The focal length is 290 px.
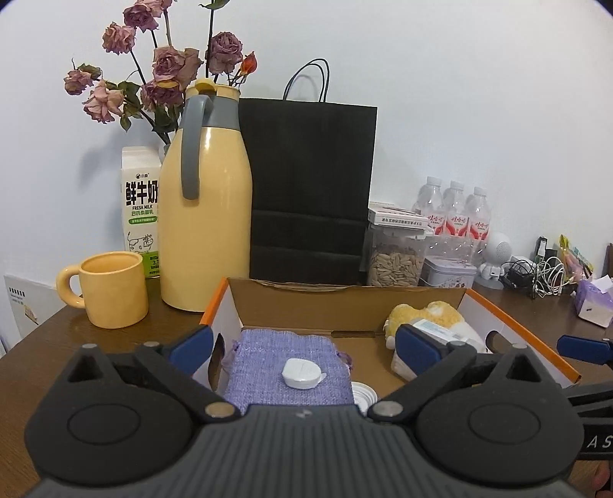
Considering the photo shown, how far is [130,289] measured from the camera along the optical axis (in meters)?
0.306

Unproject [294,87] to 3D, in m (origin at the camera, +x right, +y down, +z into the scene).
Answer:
(-0.021, -0.347, 0.515)

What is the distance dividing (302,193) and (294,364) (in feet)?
1.096

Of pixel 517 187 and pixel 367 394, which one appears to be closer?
pixel 367 394

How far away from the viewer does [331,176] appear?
0.466 meters

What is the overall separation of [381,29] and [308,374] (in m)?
0.672

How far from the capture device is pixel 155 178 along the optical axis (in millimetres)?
419

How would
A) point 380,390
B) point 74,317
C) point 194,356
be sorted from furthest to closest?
point 74,317 → point 380,390 → point 194,356

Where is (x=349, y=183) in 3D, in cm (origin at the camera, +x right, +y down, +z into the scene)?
(7.4, -12.2, 46.5)

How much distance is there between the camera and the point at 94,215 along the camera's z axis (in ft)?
1.907

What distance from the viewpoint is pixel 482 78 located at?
0.498 metres

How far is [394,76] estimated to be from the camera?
1.668 feet

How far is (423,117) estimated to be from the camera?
0.536m

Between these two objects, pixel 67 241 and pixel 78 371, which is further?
pixel 67 241

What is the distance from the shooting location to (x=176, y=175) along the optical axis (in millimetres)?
320

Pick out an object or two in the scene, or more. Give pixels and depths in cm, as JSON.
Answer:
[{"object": "yellow ceramic mug", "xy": [113, 289], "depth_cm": 28.6}, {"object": "black paper bag", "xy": [310, 184], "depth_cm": 47.2}, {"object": "grey handle", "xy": [191, 156], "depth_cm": 28.3}, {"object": "milk carton", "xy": [139, 207], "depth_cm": 41.5}]

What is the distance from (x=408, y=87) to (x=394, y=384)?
574 mm

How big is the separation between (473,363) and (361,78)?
1.965ft
